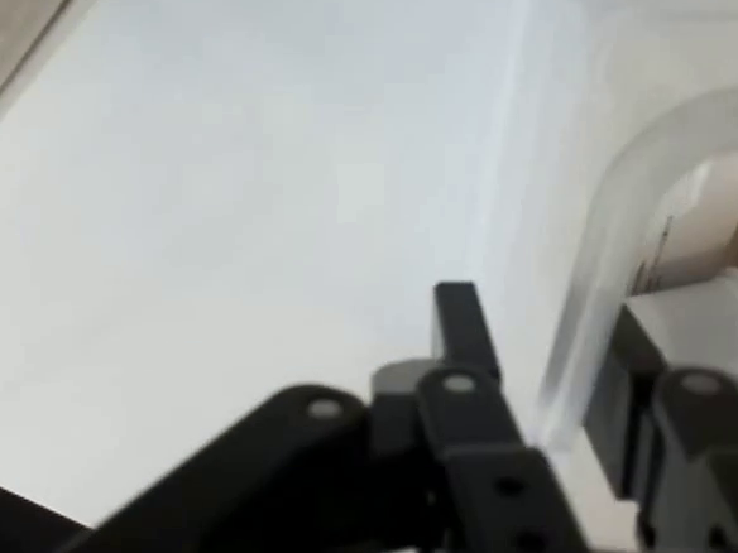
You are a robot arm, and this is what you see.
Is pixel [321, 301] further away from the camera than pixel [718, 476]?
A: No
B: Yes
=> B
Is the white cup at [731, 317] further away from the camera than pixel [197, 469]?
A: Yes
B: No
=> A
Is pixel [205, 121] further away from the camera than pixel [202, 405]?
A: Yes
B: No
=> B
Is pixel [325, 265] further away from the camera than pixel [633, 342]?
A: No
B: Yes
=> B
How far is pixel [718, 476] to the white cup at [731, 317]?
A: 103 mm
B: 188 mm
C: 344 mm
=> B
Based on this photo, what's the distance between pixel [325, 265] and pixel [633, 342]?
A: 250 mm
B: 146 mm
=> B
